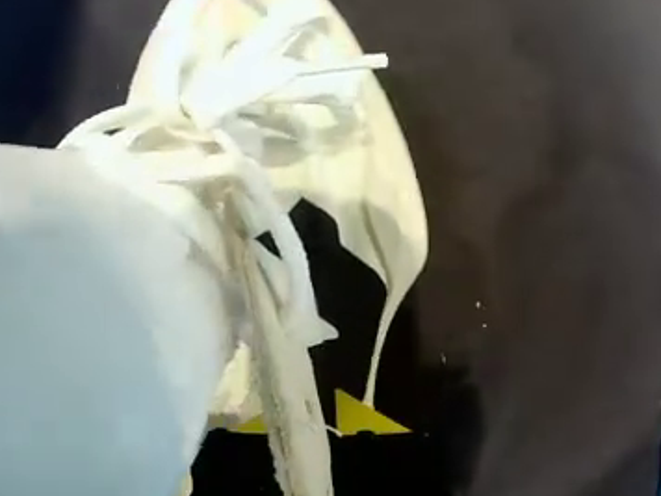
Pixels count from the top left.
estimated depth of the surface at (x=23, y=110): 18.5 centimetres
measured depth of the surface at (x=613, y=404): 18.1 centimetres
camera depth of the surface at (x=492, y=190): 18.6 centimetres
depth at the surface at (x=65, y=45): 18.8 centimetres
